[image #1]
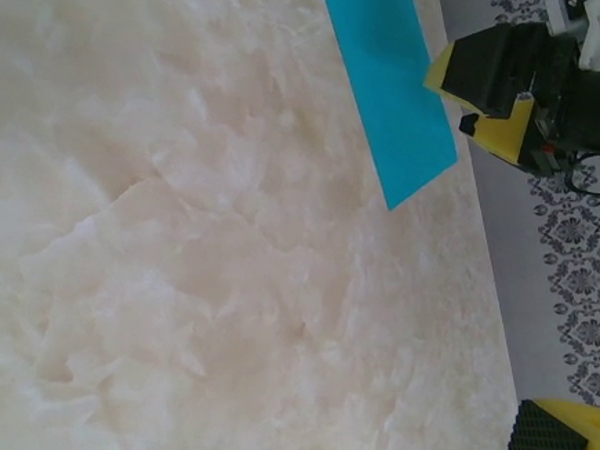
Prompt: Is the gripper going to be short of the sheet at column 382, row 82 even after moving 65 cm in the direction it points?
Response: No.

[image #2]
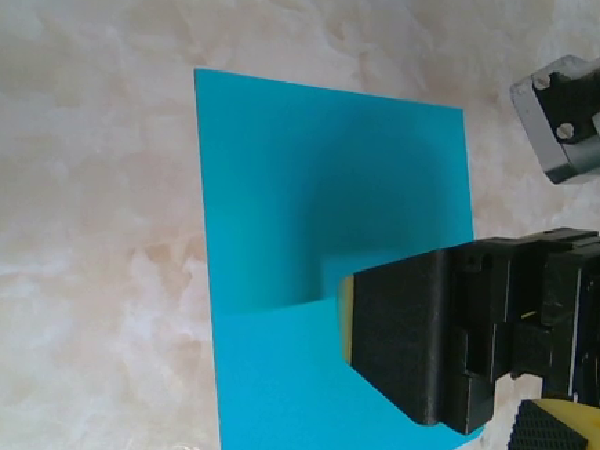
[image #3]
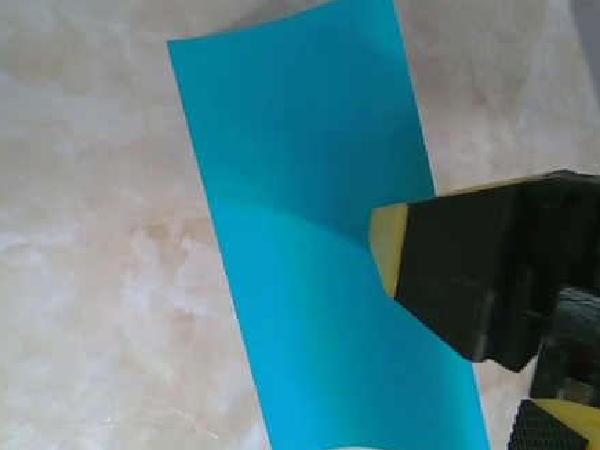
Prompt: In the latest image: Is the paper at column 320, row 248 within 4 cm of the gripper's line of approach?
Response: No.

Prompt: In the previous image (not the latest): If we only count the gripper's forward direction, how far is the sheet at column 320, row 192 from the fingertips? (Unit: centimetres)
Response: 16.2 cm.

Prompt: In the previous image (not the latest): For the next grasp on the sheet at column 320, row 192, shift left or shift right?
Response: Right.

